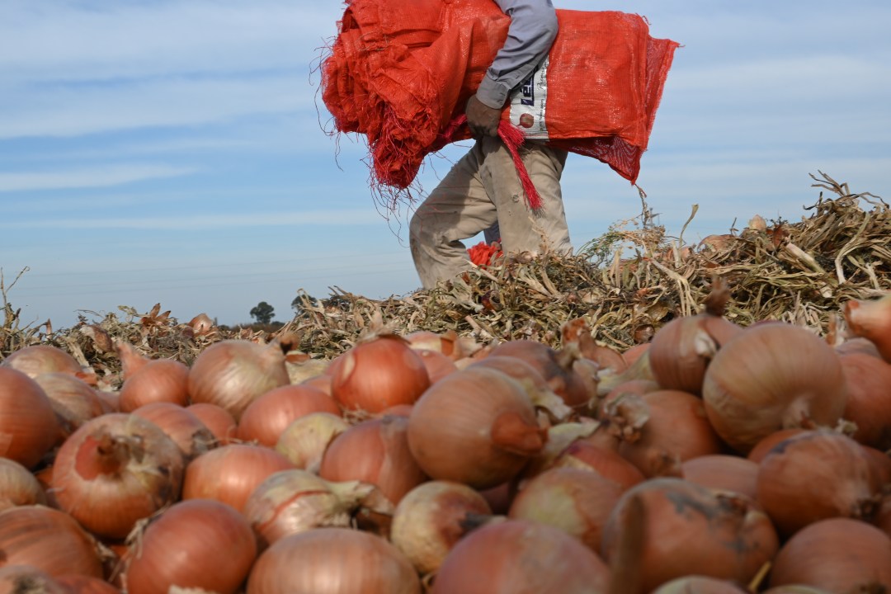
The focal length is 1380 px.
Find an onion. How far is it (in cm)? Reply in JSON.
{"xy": [773, 383], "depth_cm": 84.1}
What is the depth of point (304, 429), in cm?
88.8
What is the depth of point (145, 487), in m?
0.847
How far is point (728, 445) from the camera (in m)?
0.867
